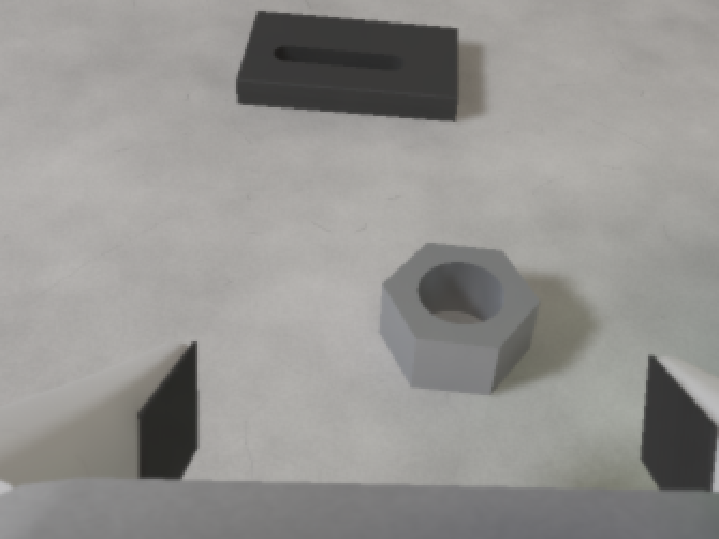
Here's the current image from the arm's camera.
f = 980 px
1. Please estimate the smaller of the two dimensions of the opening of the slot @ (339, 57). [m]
0.009
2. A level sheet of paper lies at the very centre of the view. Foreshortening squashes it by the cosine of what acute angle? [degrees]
46
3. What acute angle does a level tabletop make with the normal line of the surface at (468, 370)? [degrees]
0
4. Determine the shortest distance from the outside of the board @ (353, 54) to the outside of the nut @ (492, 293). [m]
0.076
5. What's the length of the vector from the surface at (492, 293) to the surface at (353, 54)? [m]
0.115
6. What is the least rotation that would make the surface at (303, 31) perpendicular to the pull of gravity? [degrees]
0
